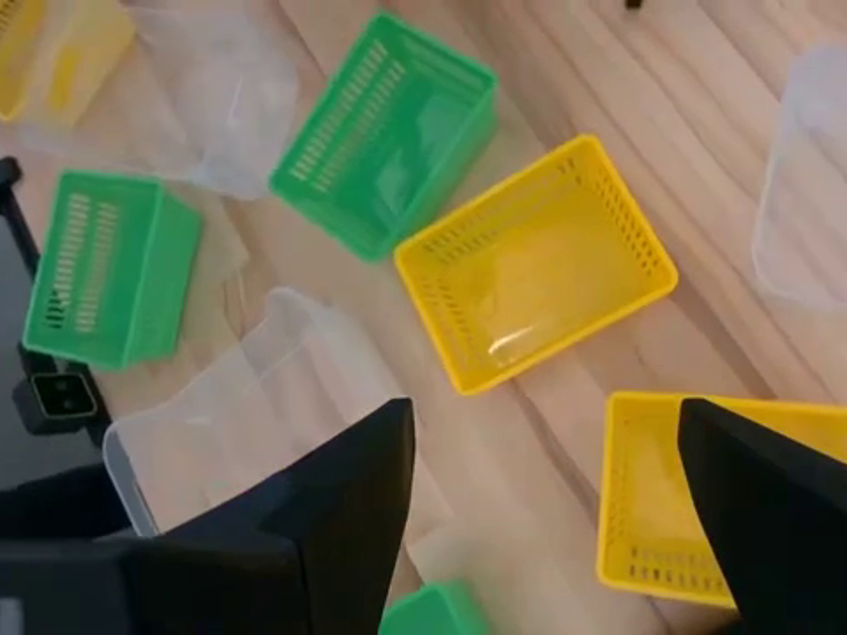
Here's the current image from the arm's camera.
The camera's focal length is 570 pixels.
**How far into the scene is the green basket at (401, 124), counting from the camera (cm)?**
about 45.8cm

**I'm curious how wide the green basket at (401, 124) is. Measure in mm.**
about 117mm

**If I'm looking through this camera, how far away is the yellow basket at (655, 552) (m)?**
about 0.367m

